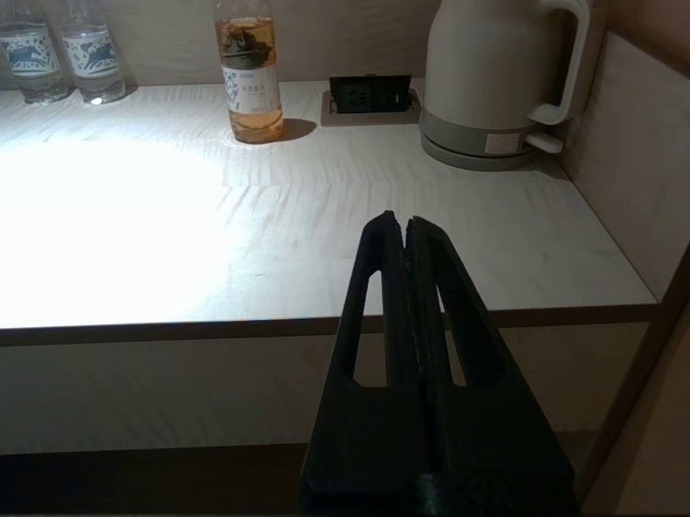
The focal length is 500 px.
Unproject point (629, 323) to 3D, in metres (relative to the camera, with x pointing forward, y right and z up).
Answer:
(0.411, 0.238, -0.054)

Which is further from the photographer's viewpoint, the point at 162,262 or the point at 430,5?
the point at 430,5

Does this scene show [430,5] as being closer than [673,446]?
No

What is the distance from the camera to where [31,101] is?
764 mm

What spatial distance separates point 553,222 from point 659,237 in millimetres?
101

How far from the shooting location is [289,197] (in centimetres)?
52.4

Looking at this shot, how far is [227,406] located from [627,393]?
14.55 inches

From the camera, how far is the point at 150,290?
1.388 ft

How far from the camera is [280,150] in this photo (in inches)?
23.98

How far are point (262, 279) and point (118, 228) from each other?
0.168 meters

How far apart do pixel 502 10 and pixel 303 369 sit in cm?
37.3

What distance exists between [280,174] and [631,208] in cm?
35.0

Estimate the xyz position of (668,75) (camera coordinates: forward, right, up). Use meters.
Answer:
(0.364, 0.242, 0.137)

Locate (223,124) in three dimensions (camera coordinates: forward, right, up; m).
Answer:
(0.678, -0.160, 0.178)

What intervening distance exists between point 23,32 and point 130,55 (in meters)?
0.134

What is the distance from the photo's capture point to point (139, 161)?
0.602 metres

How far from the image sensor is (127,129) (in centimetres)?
67.4

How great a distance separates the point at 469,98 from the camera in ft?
1.694

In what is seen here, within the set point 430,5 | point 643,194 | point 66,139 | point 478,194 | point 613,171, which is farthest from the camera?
point 430,5

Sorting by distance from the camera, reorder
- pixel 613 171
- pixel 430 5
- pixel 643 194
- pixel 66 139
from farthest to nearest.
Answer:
1. pixel 430 5
2. pixel 66 139
3. pixel 613 171
4. pixel 643 194

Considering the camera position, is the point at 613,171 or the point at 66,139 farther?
the point at 66,139

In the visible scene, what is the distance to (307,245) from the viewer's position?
46.1 cm

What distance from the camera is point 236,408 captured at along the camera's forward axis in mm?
451
